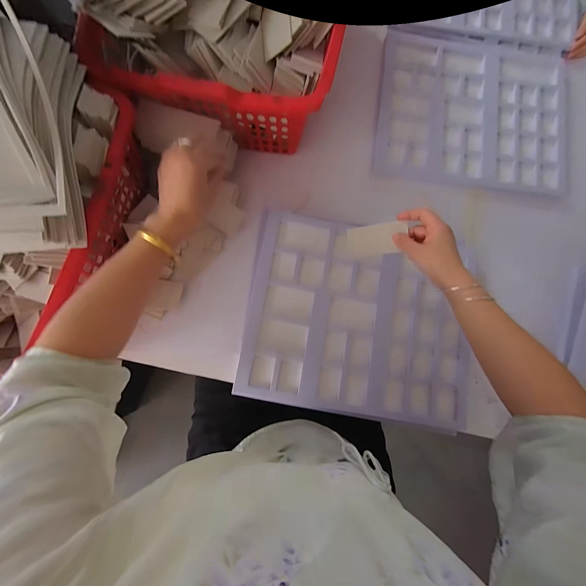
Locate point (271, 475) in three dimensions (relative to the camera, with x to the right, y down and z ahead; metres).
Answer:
(-0.022, 0.191, 0.269)

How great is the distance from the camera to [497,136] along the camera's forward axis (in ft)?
1.901

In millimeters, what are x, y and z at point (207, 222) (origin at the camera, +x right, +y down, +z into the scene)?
(-165, -137, 498)

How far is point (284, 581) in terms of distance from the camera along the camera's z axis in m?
0.173

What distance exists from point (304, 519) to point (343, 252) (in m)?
0.398

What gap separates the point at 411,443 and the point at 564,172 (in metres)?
1.078

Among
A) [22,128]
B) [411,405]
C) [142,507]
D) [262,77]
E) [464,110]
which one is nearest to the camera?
[142,507]

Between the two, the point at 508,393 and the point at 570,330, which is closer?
the point at 508,393

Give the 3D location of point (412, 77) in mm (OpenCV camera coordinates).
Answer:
(267, -482, 575)

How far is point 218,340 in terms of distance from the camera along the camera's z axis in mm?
524

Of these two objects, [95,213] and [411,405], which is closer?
[95,213]

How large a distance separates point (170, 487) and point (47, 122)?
41.9cm

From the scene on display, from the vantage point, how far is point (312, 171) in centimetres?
56.7

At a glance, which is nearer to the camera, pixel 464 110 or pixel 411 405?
pixel 411 405

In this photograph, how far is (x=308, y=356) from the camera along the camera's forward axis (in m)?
0.470

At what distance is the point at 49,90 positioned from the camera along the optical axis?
0.986 ft

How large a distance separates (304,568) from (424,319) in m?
0.425

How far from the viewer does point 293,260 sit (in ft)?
1.630

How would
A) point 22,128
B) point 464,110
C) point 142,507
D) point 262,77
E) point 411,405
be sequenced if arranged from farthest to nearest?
point 464,110 → point 411,405 → point 262,77 → point 22,128 → point 142,507

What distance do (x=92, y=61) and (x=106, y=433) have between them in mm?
521

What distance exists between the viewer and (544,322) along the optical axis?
520mm

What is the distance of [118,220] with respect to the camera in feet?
1.417

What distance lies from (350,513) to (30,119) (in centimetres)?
51.5
